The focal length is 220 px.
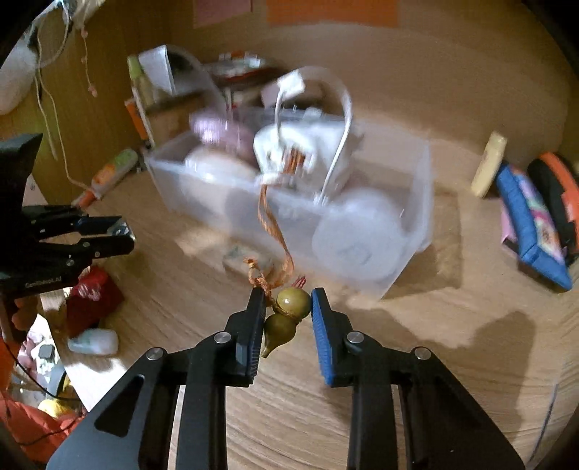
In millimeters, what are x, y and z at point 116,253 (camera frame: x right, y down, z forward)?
(-149, 11, 155)

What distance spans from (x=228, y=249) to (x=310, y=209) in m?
0.104

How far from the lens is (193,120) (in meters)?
0.207

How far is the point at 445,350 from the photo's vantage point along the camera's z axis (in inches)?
4.78

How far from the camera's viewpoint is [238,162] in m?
0.193

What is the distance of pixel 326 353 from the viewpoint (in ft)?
0.239

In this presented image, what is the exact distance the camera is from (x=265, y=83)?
284 mm

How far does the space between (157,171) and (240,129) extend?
9.3 cm

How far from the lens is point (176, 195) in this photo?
0.210 metres

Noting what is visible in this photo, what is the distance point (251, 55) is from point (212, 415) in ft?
1.440

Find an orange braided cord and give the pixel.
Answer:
[274,231]

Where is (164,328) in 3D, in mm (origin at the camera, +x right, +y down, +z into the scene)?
(-98, 71, 150)

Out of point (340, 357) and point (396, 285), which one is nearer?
point (340, 357)

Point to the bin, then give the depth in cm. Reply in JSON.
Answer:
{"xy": [362, 224], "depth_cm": 11.5}

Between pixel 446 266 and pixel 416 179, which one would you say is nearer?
pixel 446 266

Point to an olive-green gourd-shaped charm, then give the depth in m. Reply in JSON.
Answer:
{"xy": [285, 314], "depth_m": 0.109}

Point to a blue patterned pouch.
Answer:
[528, 224]

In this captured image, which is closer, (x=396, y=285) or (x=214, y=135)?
(x=396, y=285)

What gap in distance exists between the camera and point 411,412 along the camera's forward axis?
4.5cm

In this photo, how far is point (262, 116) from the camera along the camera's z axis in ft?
0.879

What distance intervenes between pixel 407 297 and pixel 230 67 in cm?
35.9
